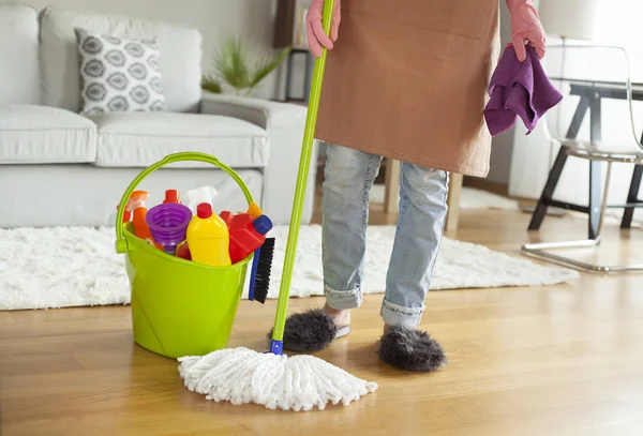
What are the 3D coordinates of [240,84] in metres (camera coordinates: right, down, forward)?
(-0.41, -0.68, 4.54)

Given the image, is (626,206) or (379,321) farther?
(626,206)

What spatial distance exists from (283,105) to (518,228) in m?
1.18

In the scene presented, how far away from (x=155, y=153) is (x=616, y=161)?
5.33 ft

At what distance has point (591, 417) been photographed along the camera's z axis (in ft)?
5.33

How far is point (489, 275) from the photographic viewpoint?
277cm

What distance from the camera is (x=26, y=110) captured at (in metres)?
2.95

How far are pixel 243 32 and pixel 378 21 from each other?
3284 mm

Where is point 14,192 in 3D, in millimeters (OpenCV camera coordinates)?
(-997, -83, 2920)

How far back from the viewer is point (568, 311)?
2.46 meters

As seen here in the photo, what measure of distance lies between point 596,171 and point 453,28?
6.96 feet

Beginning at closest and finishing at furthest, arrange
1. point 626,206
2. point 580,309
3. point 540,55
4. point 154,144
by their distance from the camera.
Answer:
point 540,55
point 580,309
point 154,144
point 626,206

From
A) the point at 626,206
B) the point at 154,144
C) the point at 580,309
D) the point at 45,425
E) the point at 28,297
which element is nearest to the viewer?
the point at 45,425

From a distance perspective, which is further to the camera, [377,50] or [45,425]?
[377,50]

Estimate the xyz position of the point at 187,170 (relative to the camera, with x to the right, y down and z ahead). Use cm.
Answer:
(-48, -17, 320)

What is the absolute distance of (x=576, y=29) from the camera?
4.34 m

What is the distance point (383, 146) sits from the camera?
1.80 m

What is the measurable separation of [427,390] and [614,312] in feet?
3.30

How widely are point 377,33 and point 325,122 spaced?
0.68 feet

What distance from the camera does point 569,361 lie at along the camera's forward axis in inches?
77.8

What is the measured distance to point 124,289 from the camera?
7.28 feet

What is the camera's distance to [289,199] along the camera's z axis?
338cm

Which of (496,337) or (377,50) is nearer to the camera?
(377,50)
